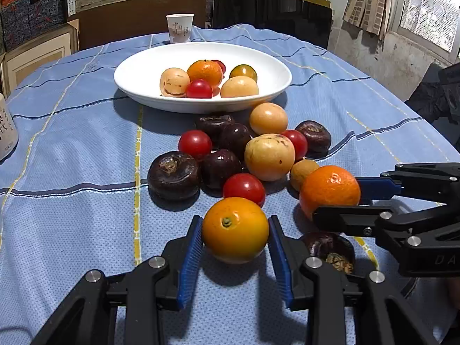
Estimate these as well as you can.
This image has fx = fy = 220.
To make the orange @ [234, 225] as far from the camera as the paper cup, which way would the orange @ [234, 225] need to move, toward the camera or away from the camera?
Answer: Away from the camera.
Reading the image from its top edge downward, does the red tomato @ [240, 185] come before the paper cup?
Answer: No.
Counting pixel columns from the left edge, does the white bowl @ [137, 76] come after the middle column?
Answer: No.
If the orange @ [234, 225] and the paper cup swapped places, would the orange @ [234, 225] look bigger to the camera afterward?
Answer: No.
To centre the white bowl @ [137, 76], which direction would be productive to pan, right or left?
Answer: Left.
